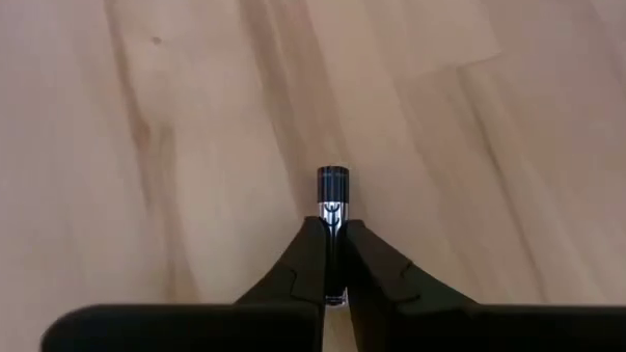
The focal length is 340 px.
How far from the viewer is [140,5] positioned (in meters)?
0.11

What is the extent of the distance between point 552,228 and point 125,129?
137mm

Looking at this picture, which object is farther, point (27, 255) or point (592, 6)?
point (592, 6)

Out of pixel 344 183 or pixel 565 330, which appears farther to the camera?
pixel 344 183

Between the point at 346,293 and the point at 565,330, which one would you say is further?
the point at 346,293

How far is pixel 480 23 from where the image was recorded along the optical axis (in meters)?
0.12

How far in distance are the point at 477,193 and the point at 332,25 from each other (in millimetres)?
72

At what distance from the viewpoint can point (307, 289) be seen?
6.1cm

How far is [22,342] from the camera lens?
90 millimetres

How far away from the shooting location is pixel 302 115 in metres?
0.11

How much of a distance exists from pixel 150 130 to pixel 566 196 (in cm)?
13.4

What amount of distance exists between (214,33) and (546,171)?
4.62 inches

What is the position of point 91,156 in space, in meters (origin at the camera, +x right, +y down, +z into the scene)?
(-0.067, -0.006, 0.100)

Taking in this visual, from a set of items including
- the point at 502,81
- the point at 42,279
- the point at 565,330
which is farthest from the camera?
the point at 502,81

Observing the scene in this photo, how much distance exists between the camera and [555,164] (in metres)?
0.11

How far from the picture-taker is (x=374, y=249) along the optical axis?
81 millimetres

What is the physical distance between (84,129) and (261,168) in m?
0.06

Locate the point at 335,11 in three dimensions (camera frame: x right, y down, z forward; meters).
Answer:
(0.008, -0.055, 0.114)

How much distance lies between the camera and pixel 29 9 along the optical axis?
106 mm

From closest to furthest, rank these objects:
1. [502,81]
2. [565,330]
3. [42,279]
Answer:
1. [565,330]
2. [42,279]
3. [502,81]

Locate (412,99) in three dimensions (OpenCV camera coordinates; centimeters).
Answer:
(3.3, -2.5, 11.1)

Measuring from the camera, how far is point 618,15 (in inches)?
4.80
